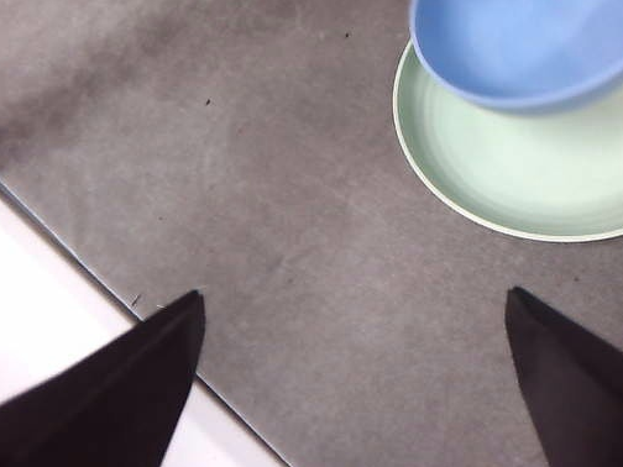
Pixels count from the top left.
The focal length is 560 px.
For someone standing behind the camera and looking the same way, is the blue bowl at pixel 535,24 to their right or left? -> right
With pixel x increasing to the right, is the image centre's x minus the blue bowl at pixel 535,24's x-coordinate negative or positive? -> negative
